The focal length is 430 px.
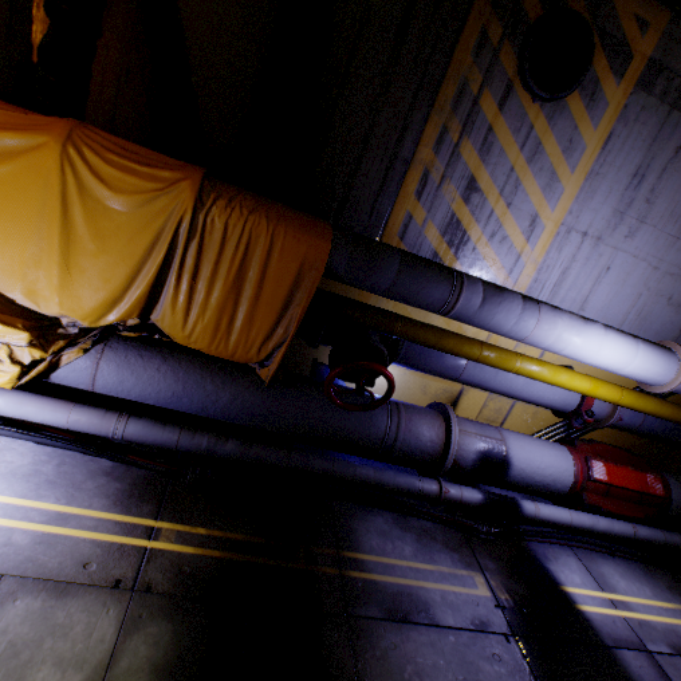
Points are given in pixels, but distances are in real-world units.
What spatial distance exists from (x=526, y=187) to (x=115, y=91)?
4528 mm

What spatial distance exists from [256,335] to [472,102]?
3429 mm

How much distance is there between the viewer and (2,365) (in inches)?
137

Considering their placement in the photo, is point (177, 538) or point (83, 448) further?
point (83, 448)

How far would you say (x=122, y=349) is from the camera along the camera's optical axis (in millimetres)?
4050

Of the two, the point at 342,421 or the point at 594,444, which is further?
the point at 594,444

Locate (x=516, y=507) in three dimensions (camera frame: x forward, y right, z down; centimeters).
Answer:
(482, 199, 189)

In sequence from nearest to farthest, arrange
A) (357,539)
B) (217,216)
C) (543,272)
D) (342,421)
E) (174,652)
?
(174,652), (217,216), (357,539), (342,421), (543,272)

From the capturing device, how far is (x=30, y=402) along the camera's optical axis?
11.8 ft

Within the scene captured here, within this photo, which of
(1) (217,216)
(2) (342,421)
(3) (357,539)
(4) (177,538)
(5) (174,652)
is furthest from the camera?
(2) (342,421)

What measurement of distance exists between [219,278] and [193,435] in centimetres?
145

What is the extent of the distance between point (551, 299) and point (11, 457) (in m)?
6.09

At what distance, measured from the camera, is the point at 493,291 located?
4.33 metres

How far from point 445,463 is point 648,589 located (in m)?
2.68

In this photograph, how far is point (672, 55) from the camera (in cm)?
479

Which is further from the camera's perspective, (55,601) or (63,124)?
(63,124)

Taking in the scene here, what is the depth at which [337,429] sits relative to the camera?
4.55 m

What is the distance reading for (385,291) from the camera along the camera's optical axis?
4.15m

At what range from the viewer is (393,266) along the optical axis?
402 centimetres

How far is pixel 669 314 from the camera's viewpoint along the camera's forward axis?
6.09 m

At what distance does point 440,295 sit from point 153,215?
8.70ft

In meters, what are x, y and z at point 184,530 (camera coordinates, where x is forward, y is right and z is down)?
(3.32, -1.22, 1.48)

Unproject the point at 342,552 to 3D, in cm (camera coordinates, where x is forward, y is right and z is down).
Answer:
(367, 2, 184)
